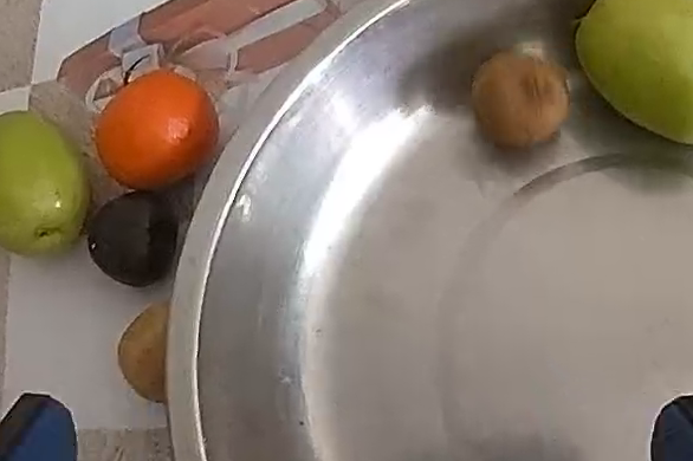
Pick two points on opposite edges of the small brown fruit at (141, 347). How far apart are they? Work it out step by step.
Real span ≈ 2.3 cm
Endpoints: (140, 397), (143, 310)
Span in pixels = √((143 − 140)² + (397 − 310)²) = 87 px
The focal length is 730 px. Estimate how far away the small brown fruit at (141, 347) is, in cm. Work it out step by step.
Depth = focal length × real span ÷ span in pixels = 730 × 2.3 ÷ 87 = 19.3 cm
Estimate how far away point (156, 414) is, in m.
0.192
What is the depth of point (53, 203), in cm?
19.2
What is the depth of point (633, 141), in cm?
20.0
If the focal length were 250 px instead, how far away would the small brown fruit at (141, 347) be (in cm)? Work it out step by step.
Depth = focal length × real span ÷ span in pixels = 250 × 2.3 ÷ 87 = 6.6 cm
